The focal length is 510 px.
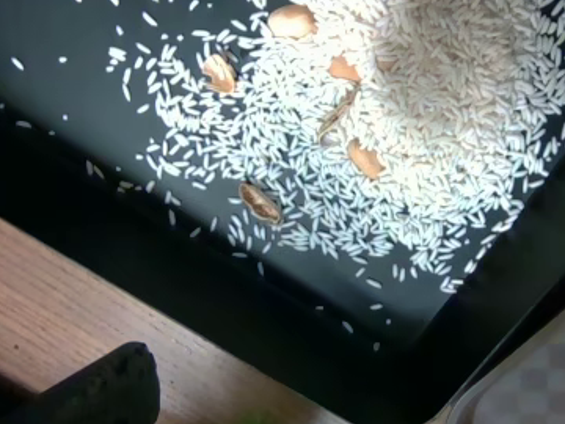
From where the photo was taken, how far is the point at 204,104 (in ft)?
0.689

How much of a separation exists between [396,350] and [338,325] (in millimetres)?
29

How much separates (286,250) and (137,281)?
0.199 ft

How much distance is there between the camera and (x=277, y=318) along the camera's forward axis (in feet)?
0.738

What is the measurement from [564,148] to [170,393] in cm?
22.2

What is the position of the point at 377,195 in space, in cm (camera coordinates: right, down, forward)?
(3.9, -0.7, 20.5)

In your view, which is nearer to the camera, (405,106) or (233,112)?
(405,106)

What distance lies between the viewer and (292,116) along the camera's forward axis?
0.202 m

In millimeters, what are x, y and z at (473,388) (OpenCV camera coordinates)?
(86, 80, 222)

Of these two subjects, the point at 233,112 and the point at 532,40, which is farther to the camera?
the point at 233,112

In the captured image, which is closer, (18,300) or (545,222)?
(545,222)

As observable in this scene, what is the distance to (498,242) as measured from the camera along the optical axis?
0.200 metres

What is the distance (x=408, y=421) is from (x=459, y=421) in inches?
1.99

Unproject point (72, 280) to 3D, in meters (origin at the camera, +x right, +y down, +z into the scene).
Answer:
(-0.099, 0.032, 0.263)

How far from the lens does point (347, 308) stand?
0.229 metres

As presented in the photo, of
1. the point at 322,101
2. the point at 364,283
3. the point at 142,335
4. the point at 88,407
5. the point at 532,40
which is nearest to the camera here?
the point at 88,407

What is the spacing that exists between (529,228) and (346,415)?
0.335ft

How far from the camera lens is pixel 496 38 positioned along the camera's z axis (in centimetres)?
17.0

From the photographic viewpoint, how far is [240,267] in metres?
0.232

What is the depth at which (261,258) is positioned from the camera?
9.04 inches

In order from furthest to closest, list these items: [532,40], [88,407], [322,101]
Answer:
[322,101] → [532,40] → [88,407]

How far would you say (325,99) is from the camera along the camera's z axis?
196mm

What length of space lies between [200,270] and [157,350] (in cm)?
6.5
